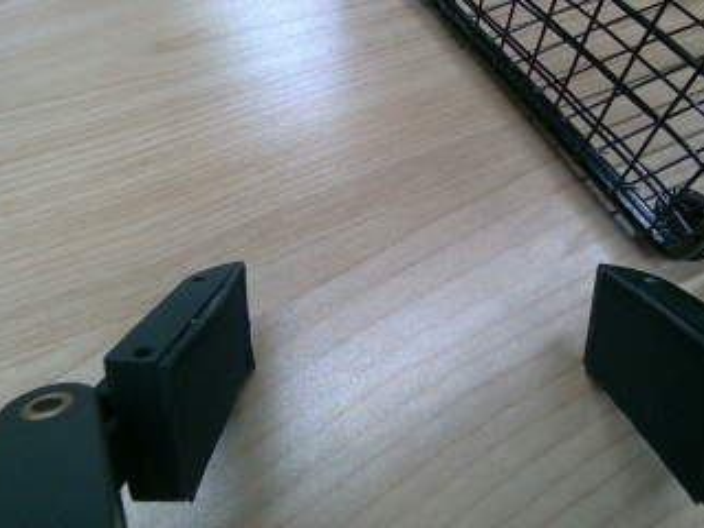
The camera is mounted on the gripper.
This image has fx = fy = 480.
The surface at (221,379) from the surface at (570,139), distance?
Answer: 10.8 centimetres
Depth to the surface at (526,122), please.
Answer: 13.6 centimetres
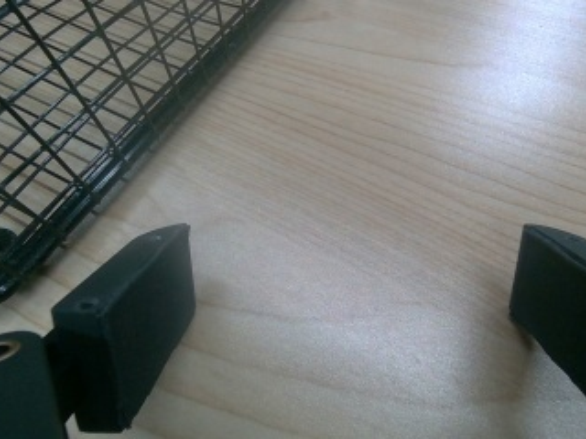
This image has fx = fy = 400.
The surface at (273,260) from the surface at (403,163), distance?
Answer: 5.0 centimetres
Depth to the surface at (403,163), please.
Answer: 12.1 centimetres
